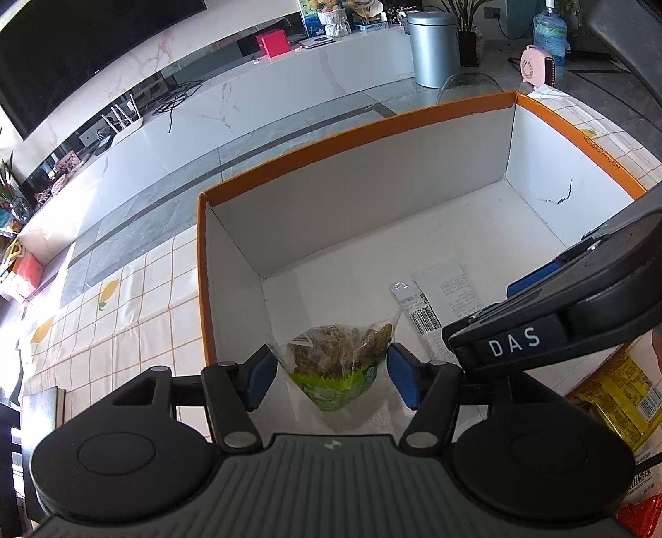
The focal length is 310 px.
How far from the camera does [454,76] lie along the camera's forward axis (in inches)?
48.16

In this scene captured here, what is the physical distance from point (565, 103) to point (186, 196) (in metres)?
1.341

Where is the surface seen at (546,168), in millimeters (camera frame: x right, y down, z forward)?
(196, -100, 223)

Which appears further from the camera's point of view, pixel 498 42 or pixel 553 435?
pixel 498 42

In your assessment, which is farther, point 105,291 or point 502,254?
point 105,291

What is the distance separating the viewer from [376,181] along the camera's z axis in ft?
0.823

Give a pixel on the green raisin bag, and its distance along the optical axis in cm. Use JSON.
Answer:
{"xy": [339, 364], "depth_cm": 13.4}

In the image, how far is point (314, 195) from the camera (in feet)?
0.798

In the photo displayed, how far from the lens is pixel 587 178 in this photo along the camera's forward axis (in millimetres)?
177

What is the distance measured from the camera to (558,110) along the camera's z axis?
370 mm

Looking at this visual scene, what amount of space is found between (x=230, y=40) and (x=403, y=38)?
902 millimetres

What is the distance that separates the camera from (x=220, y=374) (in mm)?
91

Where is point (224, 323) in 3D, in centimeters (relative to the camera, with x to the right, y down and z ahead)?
(-6.3, 2.6, 16.8)

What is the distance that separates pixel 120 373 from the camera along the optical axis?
0.273m

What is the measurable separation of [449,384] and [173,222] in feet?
4.134

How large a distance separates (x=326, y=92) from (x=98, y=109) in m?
1.244

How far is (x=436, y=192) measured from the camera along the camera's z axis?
11.19 inches

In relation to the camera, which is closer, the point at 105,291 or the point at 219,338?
the point at 219,338
